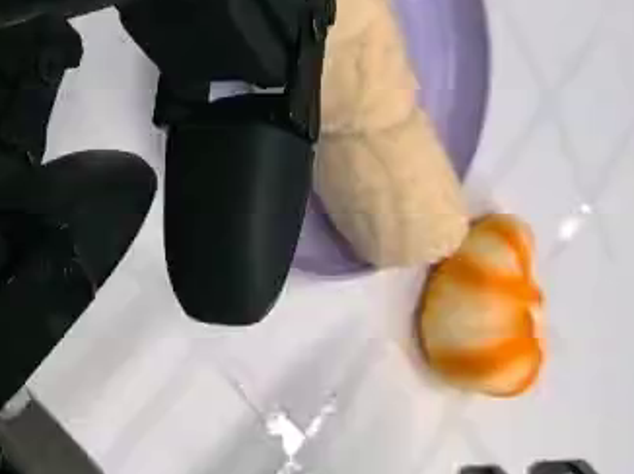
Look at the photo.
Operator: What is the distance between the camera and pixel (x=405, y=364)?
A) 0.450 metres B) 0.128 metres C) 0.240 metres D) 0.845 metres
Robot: A)
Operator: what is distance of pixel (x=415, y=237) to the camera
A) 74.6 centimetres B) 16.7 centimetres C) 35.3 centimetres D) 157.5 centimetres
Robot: C)
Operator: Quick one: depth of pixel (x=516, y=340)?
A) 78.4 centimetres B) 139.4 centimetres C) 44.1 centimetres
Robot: C)
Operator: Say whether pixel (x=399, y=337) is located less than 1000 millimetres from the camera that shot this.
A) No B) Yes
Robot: B)
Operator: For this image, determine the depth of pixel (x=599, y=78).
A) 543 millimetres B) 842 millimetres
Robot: A)
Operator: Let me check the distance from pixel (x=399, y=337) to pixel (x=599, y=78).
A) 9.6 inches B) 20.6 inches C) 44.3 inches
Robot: A)
